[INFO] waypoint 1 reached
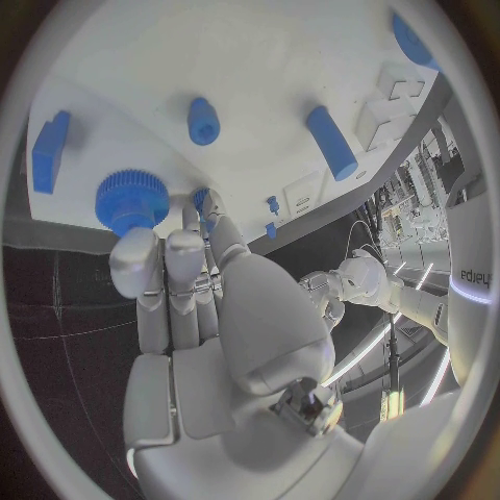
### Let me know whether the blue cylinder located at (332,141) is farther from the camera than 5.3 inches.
No

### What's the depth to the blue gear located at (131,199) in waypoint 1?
3.0 inches

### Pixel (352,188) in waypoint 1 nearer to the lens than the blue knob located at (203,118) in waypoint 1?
No

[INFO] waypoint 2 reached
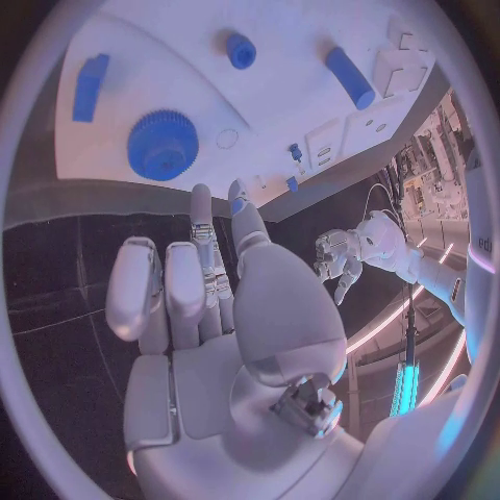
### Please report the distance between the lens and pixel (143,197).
5.9 inches

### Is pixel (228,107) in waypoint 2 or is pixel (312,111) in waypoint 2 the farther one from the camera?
Pixel (312,111) in waypoint 2

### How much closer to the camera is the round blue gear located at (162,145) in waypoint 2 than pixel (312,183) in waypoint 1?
3.6 inches

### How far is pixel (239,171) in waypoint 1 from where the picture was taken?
4.1 inches

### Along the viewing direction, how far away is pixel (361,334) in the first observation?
40.0 inches

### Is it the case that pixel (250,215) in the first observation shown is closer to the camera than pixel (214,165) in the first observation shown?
No

